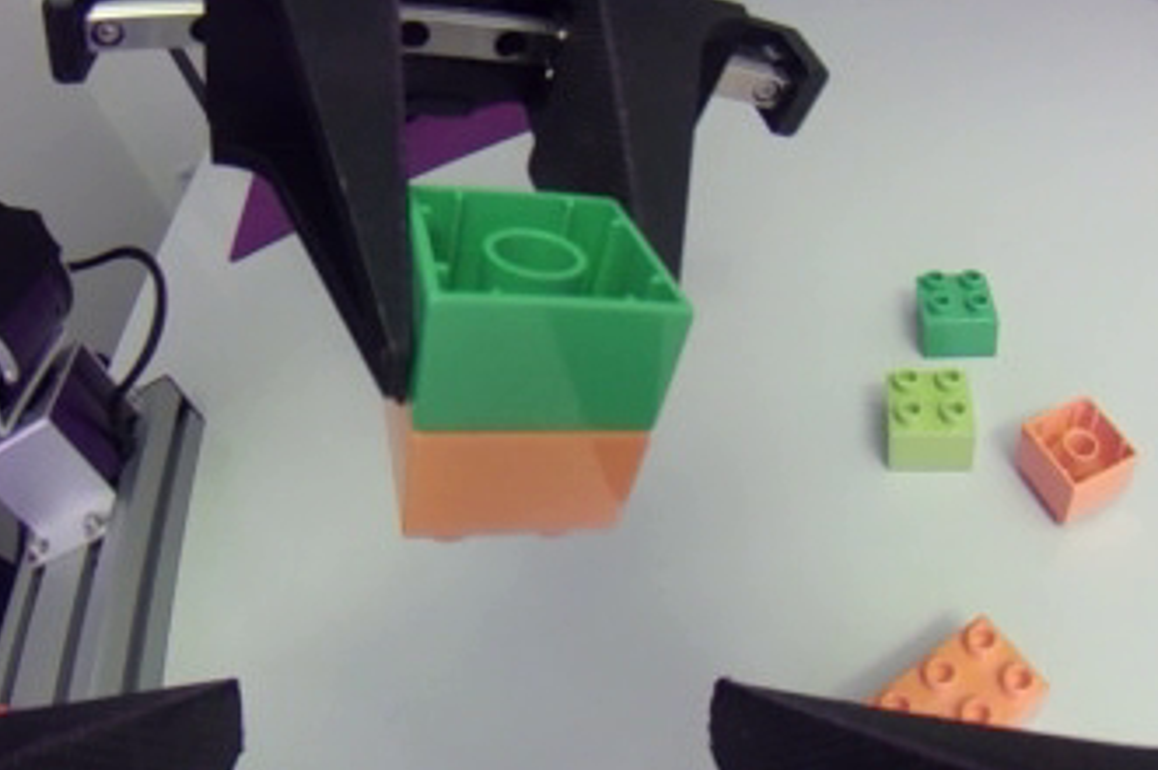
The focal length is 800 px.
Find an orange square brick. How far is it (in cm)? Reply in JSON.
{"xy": [484, 481], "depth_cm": 10.2}
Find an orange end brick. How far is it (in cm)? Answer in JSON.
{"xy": [1072, 453], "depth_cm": 20.5}
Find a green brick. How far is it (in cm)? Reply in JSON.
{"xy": [554, 309], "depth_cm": 8.5}
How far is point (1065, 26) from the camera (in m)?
0.42
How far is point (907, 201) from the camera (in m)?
0.34
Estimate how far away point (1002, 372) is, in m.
0.26
